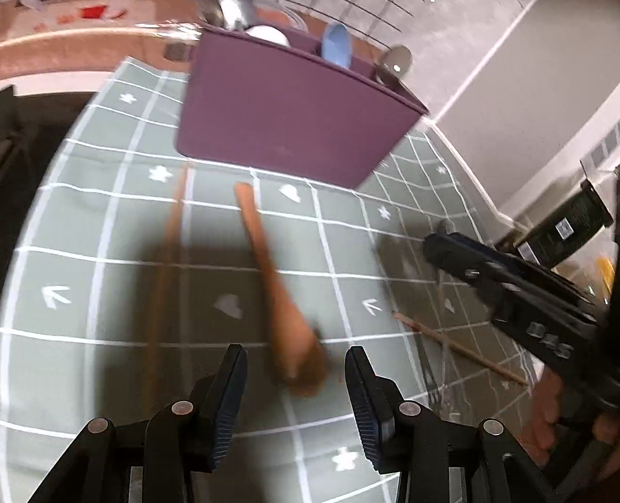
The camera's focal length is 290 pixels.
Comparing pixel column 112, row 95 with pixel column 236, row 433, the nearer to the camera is pixel column 236, row 433.
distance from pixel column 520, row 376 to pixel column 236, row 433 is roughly 303 millimetres
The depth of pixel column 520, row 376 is 239 millimetres.
